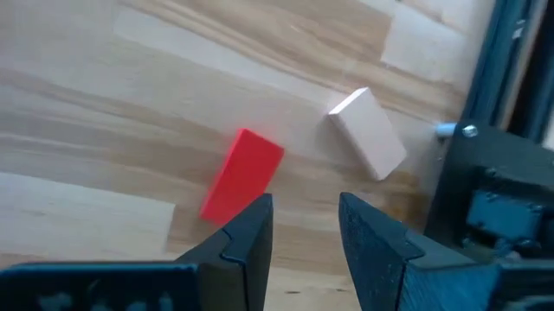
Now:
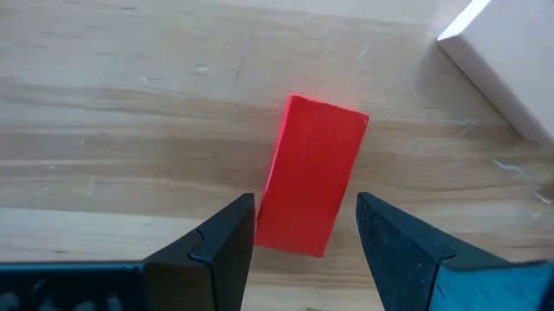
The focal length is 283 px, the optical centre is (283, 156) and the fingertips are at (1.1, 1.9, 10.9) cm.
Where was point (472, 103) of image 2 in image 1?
[342, 151]
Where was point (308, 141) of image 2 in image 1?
[249, 159]
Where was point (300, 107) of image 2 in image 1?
[247, 137]
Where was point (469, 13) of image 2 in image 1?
[344, 103]
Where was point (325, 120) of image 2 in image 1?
[261, 148]
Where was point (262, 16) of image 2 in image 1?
[231, 79]
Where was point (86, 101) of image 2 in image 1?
[99, 105]
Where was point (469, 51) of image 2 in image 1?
[342, 123]
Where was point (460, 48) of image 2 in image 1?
[338, 121]
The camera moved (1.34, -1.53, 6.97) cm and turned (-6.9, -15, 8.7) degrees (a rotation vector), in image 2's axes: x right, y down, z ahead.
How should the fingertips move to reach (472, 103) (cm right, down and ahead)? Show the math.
In image 1: (342, 151)
Lens distortion: small
Corrected for the turn = (342, 151) rotated by (6.9, 15, -8.7) degrees = (422, 98)
Shift in x = 422 - 472 = -50 px
Pixels from centre = 422 - 283 = 139 px
Depth = (focal length · move right - pixels from centre · move ahead) / shift = (283 · 1.34 - 139 · 6.97) / (-50) = (379.22 - 968.83) / (-50) = -589.61 / (-50) = 11.8 cm
Right of the camera = (x - centre x) · depth / focal length = (472 - 283) · 11.8 / 283 = 7.9 cm
Down from the camera = (y - centre y) · depth / focal length = (103 - 156) · 11.8 / 283 = -2.2 cm
From the fingertips = (right, down, depth) - fingertips = (7.9, -2.2, 11.8) - (1.1, 1.9, 10.9) = (6.8, -4.1, 0.9) cm
If I closed now, would that point be between the fingertips? no
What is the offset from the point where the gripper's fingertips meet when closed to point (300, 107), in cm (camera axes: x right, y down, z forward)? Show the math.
In image 1: (247, 137)
Lens distortion: small
Corrected for the turn = (247, 137) rotated by (6.9, 15, -8.7) degrees = (316, 102)
Shift in x = 316 - 300 = 16 px
Pixels from centre = 316 - 283 = 33 px
Depth = (focal length · move right - pixels from centre · move ahead) / shift = (283 · 1.34 - 33 · 6.97) / 16 = (379.22 - 230.01) / 16 = 149.21 / 16 = 9.3 cm
Right of the camera = (x - centre x) · depth / focal length = (300 - 283) · 9.3 / 283 = 0.6 cm
Down from the camera = (y - centre y) · depth / focal length = (107 - 156) · 9.3 / 283 = -1.6 cm
From the fingertips = (right, down, depth) - fingertips = (0.6, -1.6, 9.3) - (1.1, 1.9, 10.9) = (-0.5, -3.5, -1.6) cm
If I closed now, would that point be between the fingertips? no
